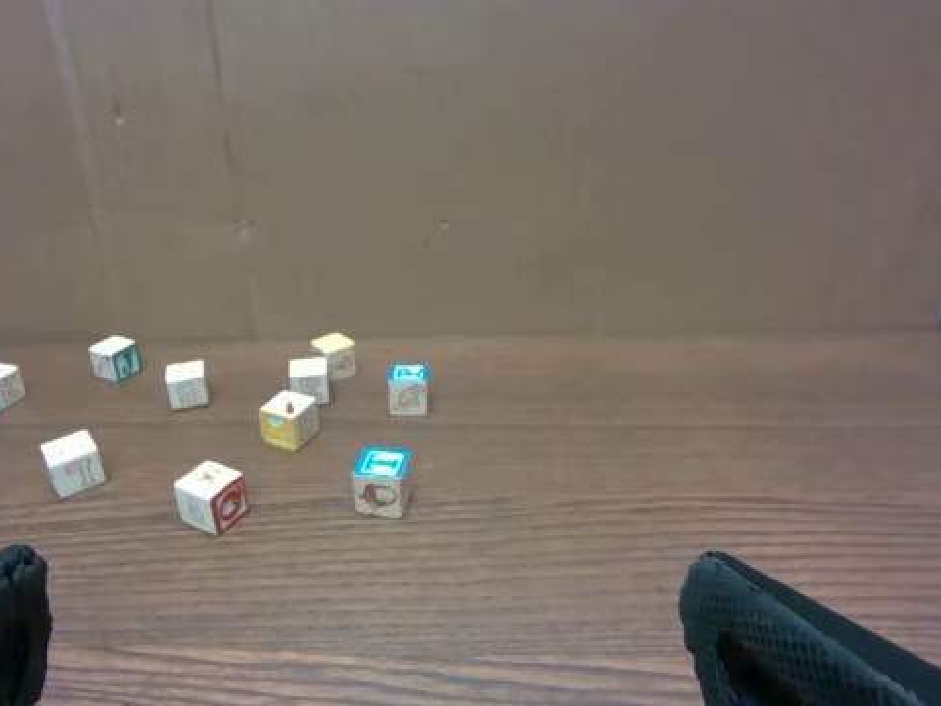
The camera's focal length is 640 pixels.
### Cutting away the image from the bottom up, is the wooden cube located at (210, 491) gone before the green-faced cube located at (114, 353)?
yes

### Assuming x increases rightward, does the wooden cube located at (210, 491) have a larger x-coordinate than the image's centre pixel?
no

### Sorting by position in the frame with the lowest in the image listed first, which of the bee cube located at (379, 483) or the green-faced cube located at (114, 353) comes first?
the bee cube

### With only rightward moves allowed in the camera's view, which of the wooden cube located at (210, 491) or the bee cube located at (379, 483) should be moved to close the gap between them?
the wooden cube

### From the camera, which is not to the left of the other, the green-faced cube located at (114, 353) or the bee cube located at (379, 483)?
the bee cube

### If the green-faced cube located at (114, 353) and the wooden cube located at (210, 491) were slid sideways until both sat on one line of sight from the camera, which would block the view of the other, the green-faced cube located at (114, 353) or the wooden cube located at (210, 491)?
the wooden cube

